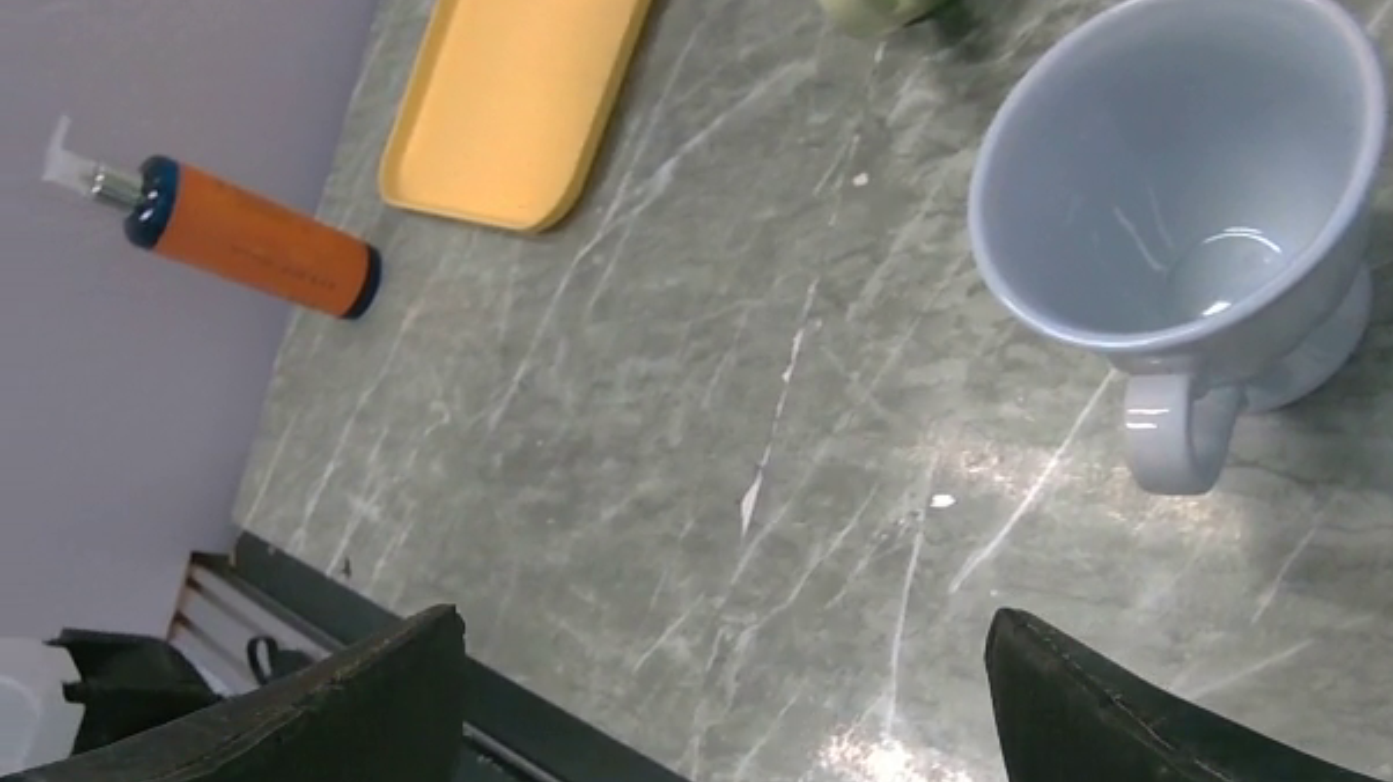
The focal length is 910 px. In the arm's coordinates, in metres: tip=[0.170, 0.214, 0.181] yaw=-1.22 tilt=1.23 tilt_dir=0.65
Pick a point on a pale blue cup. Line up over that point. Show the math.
Pale blue cup: at (1181, 186)
Spot straight below the gripper: (1105, 685)
Offset right in the picture ≈ 0.048 m
Offset up in the picture ≈ 0.128 m
Picture right, in the arm's axes = (cos(yaw), sin(yaw)) = (cos(-1.22), sin(-1.22)) = (0.344, -0.939)
Picture up, in the arm's axes = (-sin(yaw), cos(yaw)) = (0.939, 0.344)
Move = offset right × picture right + offset up × picture up = 0.048 × (0.344, -0.939) + 0.128 × (0.939, 0.344) = (0.137, -0.001) m
Goal = tip + move = (0.170, 0.214) + (0.137, -0.001) = (0.307, 0.213) m
Distance to move = √(0.137² + (-0.001)²) = 0.137 m
Lined up already (within 0.02 m)? 0.137 ≥ 0.02, so no
